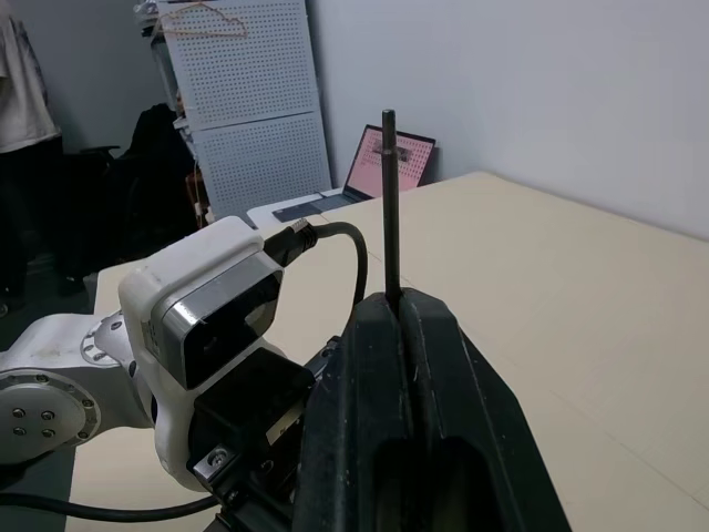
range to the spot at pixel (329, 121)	1405 mm
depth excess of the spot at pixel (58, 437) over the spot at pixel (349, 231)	31 mm
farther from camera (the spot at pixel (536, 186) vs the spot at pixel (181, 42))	the spot at pixel (181, 42)
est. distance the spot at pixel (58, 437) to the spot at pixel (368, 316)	231 mm
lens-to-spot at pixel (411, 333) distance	77 mm
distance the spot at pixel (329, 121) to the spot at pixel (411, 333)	1414 mm
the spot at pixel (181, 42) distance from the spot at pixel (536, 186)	992 mm
